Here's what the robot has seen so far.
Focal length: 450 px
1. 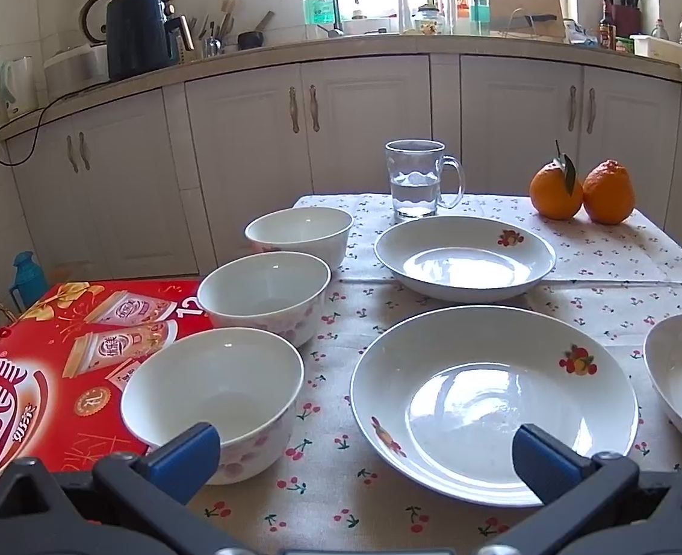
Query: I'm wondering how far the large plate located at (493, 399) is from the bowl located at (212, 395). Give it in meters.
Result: 0.188 m
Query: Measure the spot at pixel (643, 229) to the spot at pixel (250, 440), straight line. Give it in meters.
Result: Around 0.615 m, point to point.
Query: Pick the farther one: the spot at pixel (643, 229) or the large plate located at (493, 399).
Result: The spot at pixel (643, 229) is farther.
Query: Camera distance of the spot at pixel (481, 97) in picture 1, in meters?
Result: Roughly 1.204 m from the viewpoint.
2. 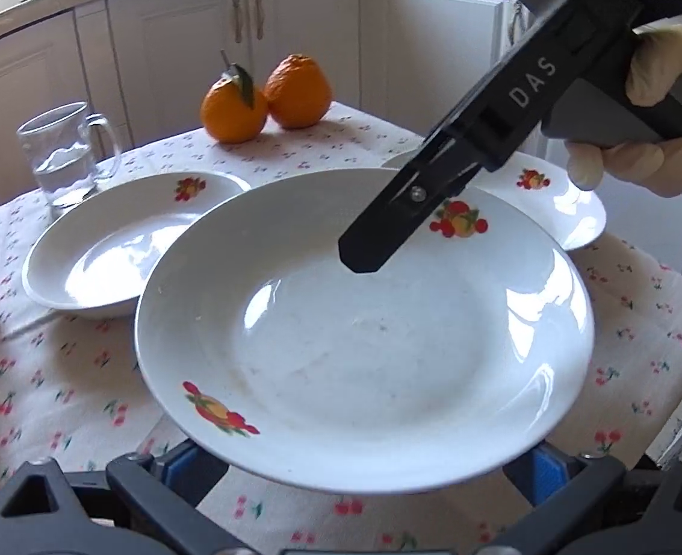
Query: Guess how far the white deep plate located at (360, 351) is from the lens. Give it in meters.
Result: Depth: 0.173 m.
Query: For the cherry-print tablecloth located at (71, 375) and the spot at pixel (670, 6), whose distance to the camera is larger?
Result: Farther: the cherry-print tablecloth located at (71, 375)
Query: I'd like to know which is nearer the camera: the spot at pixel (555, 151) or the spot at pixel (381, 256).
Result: The closer one is the spot at pixel (381, 256).
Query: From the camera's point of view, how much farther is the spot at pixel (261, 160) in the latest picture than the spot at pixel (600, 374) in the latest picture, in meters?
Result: Estimated 0.246 m.
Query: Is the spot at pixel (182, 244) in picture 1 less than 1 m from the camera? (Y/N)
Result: N.
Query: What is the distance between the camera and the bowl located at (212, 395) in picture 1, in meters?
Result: Estimated at 0.284 m.
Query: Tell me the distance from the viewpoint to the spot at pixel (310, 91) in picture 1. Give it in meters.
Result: Close to 1.254 m.
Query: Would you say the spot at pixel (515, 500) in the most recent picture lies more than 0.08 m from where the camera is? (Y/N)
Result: Y.
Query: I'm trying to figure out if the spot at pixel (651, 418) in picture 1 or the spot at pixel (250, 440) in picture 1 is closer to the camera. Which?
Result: It looks like the spot at pixel (250, 440) in picture 1 is nearer.
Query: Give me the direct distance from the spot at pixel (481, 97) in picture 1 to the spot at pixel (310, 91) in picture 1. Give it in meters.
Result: Approximately 0.499 m.
